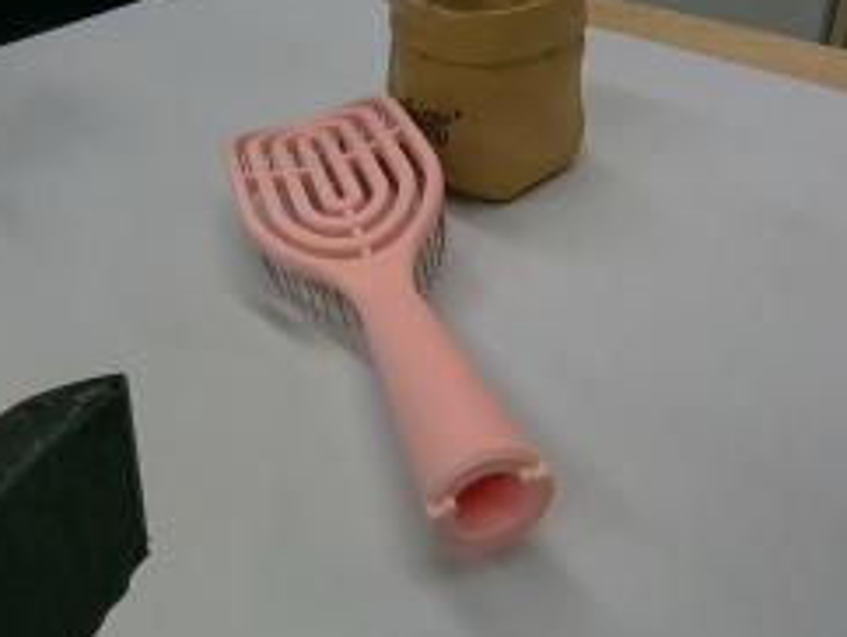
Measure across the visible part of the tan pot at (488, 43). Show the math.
Real span: about 7.4 cm
Edges: (389, 72), (578, 76)
Span in the image = sqrt((578 - 389)^2 + (76 - 72)^2) = 189 px
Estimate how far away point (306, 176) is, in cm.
28.0
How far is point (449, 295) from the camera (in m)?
0.271
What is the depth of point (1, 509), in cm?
6.6
